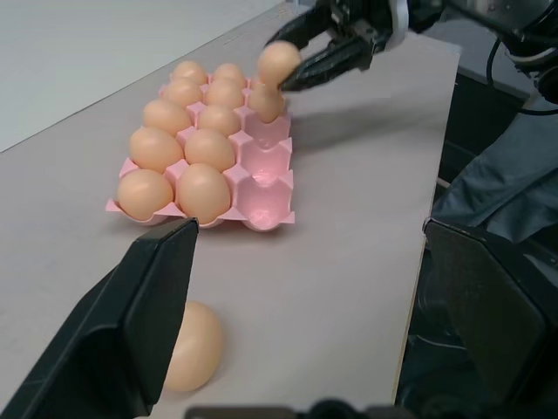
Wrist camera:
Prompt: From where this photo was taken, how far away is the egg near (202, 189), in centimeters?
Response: Close to 24.2 cm.

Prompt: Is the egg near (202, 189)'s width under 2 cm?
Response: no

